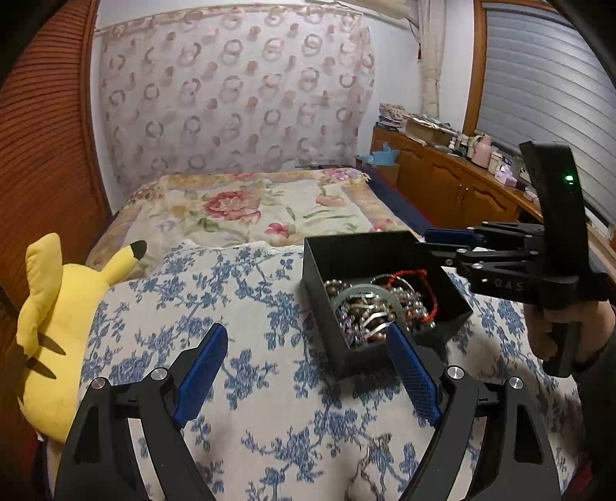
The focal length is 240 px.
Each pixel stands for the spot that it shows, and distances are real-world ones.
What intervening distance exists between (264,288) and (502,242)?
0.249 m

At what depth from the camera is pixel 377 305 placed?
8.15 inches

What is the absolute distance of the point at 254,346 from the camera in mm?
201

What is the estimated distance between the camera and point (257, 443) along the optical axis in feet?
0.443

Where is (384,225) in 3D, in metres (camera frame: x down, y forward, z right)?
(-0.149, 0.917, 0.308)

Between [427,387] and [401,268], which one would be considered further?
[401,268]

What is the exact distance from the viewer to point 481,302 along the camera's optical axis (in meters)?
0.253

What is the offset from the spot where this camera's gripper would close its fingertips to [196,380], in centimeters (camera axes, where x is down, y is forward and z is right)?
(1.0, -5.5, -4.2)

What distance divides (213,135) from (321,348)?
1.914m

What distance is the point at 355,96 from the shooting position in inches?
65.65

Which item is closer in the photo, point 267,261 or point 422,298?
point 422,298

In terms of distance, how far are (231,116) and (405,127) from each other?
139.7cm

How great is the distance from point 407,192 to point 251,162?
4.312ft

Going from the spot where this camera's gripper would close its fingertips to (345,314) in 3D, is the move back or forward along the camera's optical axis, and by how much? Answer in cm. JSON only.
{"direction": "forward", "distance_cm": 7.2}

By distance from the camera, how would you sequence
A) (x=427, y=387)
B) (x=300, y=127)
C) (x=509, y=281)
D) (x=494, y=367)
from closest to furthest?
(x=427, y=387)
(x=509, y=281)
(x=494, y=367)
(x=300, y=127)

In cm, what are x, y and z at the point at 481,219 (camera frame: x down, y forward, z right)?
(-25.5, 113.2, 104.4)

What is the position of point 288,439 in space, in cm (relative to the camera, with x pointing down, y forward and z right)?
(13.1, 14.0, -1.4)

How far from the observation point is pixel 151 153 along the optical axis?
1.464 meters

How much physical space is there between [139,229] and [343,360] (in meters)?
0.905

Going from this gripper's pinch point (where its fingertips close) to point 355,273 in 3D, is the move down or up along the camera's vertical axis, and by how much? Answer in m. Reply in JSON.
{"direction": "up", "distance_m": 0.021}

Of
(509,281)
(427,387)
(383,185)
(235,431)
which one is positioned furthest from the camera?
(383,185)

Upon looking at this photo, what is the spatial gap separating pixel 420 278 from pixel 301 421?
7.26 inches

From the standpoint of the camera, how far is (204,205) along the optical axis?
3.152ft

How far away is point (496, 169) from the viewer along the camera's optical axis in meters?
1.090

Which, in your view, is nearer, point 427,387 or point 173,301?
point 427,387

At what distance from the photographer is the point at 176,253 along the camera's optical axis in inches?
23.37

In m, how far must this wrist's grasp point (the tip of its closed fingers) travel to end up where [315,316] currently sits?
0.095
